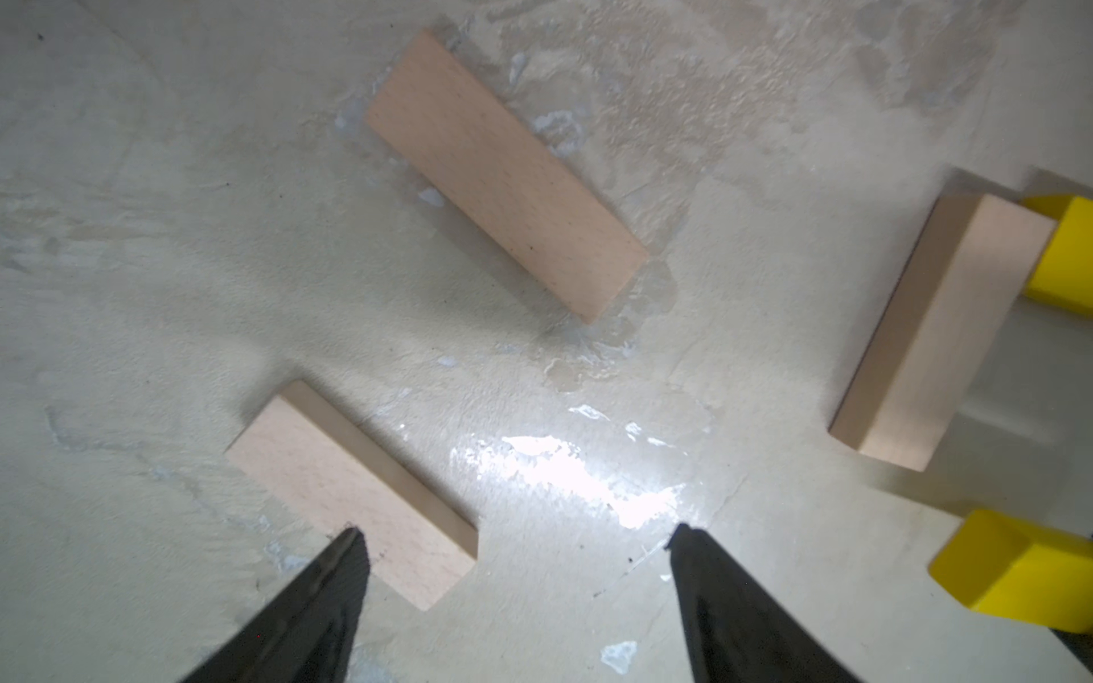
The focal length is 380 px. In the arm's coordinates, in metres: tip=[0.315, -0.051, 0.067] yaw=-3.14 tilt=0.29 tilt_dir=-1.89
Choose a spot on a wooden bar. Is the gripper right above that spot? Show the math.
Wooden bar: at (438, 115)
Spot straight below the gripper: (520, 445)
Error right in the image ≈ -0.023 m
Error up in the image ≈ 0.104 m
Image right, in the arm's axes = (cos(yaw), sin(yaw)) = (cos(-3.14), sin(-3.14)) = (-1.000, -0.002)
Image up, in the arm's axes = (-sin(yaw), cos(yaw)) = (0.002, -1.000)
Move = error right · image right + error up · image up = -0.023 · (-1.000, -0.002) + 0.104 · (0.002, -1.000) = (0.023, -0.104) m
New position = tip + move = (0.315, -0.051) + (0.023, -0.104) = (0.338, -0.155) m
Distance to move = √(0.023² + (-0.104)²) = 0.107 m
Lined up (within 0.02 m)? 0.107 ≥ 0.02, so no
